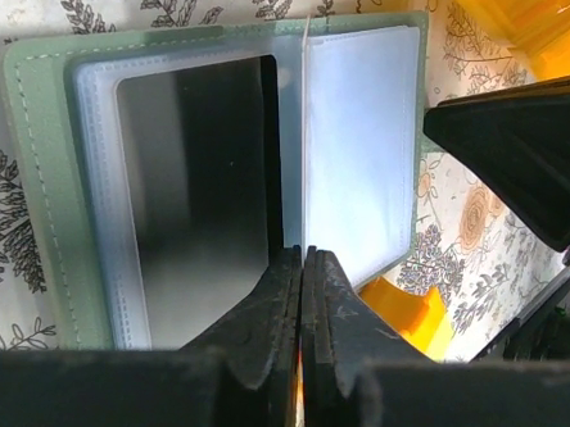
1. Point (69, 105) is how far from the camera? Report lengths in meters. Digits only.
0.118
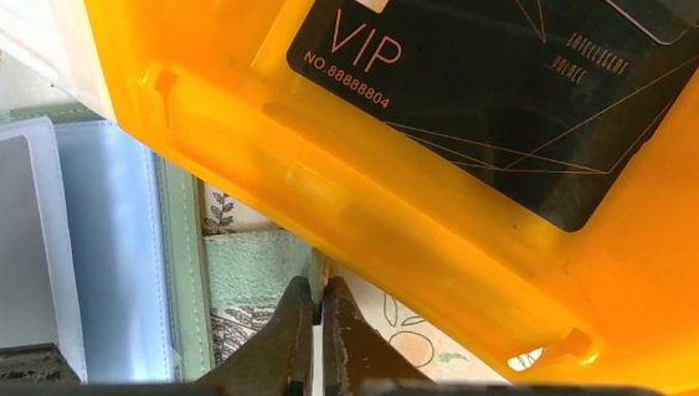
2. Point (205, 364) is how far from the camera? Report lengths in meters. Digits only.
0.156
